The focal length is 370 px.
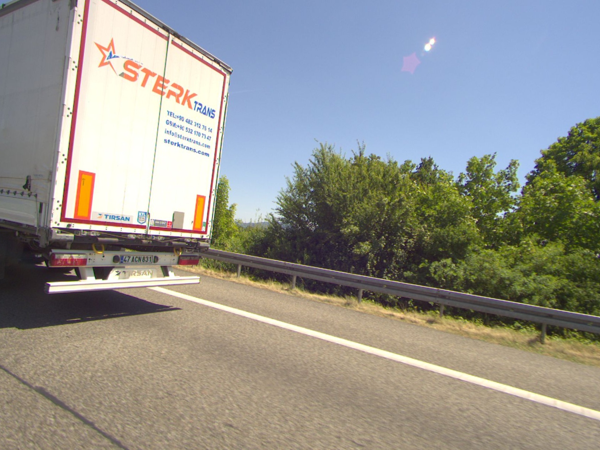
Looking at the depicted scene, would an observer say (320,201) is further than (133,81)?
Yes

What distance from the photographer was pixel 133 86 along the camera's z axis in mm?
3820

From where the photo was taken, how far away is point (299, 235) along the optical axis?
14.0m

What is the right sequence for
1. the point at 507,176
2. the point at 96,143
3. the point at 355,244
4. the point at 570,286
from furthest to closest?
the point at 507,176, the point at 355,244, the point at 570,286, the point at 96,143

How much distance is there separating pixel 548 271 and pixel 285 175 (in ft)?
34.5

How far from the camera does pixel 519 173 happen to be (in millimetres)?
13455

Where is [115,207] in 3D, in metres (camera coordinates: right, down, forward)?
(-1.86, -0.17, 3.75)

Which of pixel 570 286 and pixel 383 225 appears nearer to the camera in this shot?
pixel 570 286

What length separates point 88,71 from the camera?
3.97 m

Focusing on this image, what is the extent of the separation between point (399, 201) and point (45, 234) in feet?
30.8

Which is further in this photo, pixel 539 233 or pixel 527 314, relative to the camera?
pixel 539 233

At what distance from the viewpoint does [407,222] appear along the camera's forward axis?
1273 cm

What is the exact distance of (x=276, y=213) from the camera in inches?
632

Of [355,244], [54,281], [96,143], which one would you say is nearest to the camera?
[96,143]

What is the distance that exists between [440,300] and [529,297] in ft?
13.6

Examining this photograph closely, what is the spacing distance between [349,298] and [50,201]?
6.99 m

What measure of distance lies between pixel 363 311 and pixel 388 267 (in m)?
3.70

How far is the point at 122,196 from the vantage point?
3.93 m

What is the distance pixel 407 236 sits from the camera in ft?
42.7

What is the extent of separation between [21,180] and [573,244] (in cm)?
1537

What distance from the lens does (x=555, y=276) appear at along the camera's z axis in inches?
373

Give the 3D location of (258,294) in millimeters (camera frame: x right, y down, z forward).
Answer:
(-992, 1603, 8865)

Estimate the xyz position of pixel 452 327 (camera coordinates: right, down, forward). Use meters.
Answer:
(3.33, 2.16, 8.00)
